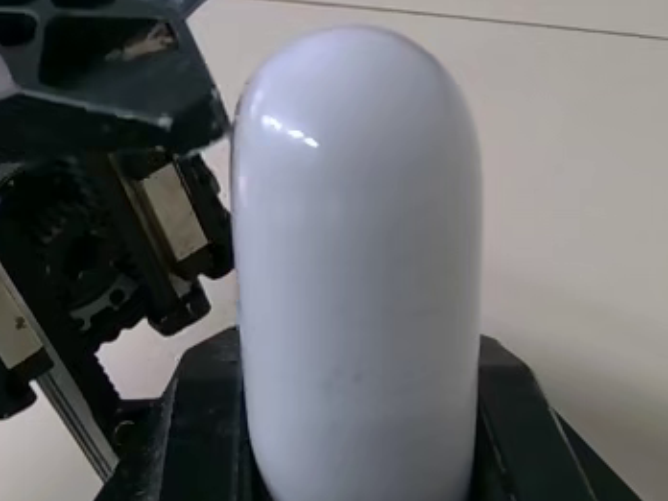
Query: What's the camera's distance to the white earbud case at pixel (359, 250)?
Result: The depth is 6.2 centimetres.
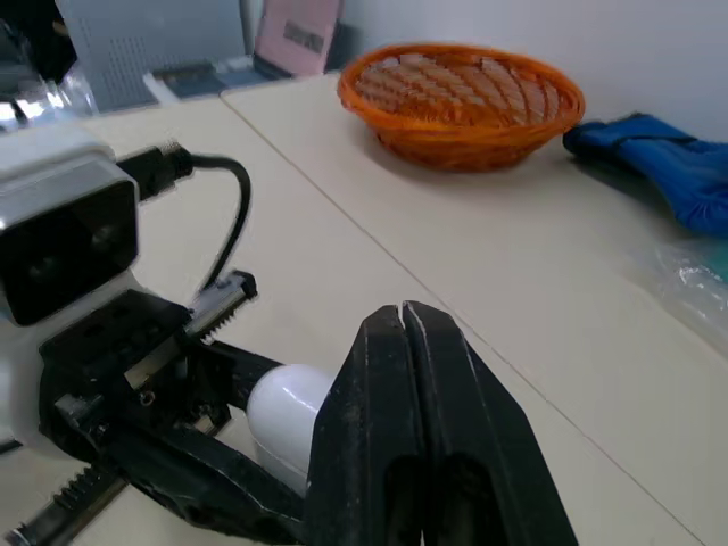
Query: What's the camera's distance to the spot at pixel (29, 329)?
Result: The depth is 13.5 centimetres.
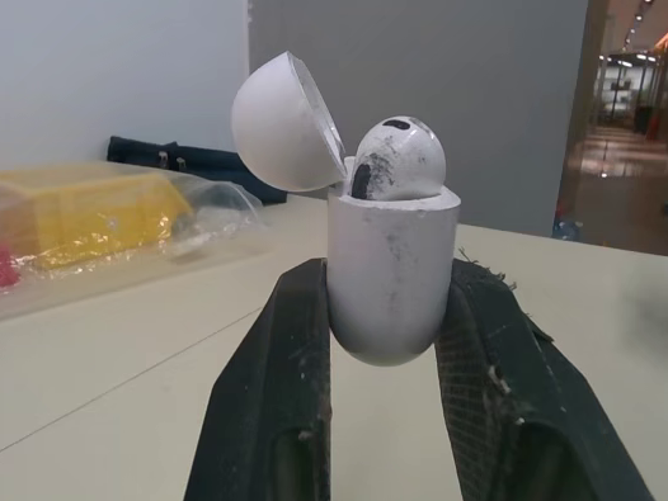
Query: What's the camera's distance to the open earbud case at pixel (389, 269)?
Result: The depth is 7.5 centimetres.
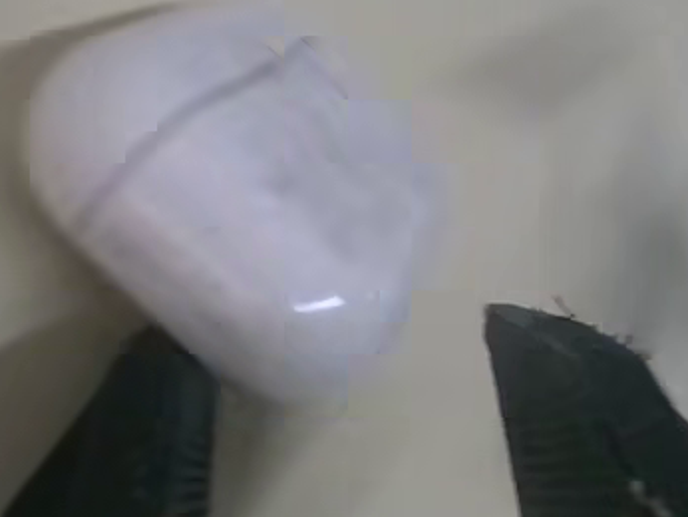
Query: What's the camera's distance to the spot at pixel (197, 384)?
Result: The depth is 7.2 centimetres.
